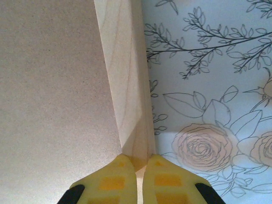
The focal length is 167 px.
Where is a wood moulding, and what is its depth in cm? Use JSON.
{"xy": [127, 85], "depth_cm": 8.3}
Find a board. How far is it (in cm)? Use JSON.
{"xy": [51, 85], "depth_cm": 11.6}
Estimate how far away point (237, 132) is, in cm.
9.7
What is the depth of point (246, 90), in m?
0.087
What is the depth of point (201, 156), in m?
0.110
